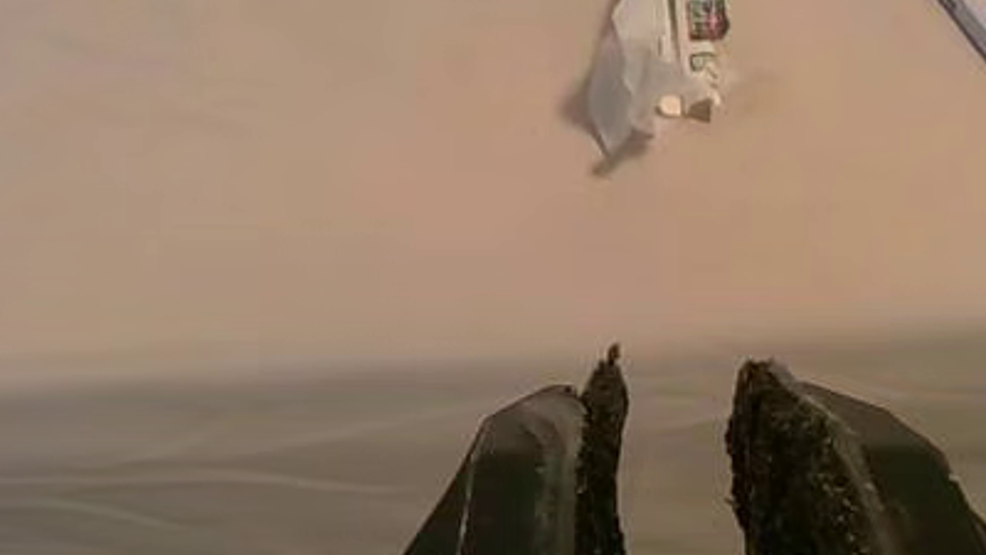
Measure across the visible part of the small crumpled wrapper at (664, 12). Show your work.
True size ≈ 5.0 cm
Endpoints: (615, 1), (730, 28)
Apparent size = √((730 - 615)² + (28 - 1)²) = 118 px
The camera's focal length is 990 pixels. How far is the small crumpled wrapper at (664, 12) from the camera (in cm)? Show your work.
Distance = focal length × true size / apparent size = 990 × 5.0 / 118 = 41.9 cm
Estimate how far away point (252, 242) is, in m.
0.368
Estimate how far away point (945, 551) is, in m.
0.068
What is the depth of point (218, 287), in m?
0.359
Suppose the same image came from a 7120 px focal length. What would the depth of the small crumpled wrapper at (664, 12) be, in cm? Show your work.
Distance = focal length × true size / apparent size = 7120 × 5.0 / 118 = 301.7 cm
